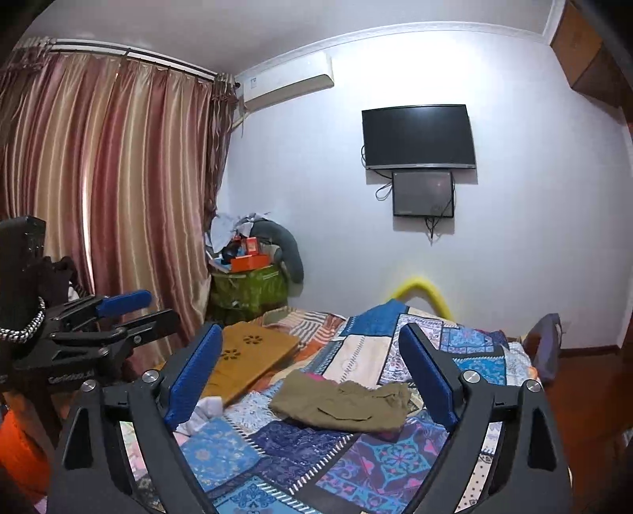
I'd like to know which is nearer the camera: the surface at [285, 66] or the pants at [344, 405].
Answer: the pants at [344, 405]
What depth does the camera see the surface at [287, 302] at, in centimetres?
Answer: approx. 209.5cm
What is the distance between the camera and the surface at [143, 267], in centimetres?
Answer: approx. 137.6cm
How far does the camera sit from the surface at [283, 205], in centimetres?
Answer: approx. 195.5cm
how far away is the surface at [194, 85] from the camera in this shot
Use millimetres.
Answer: approx. 1641mm
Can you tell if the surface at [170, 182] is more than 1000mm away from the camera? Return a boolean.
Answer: true
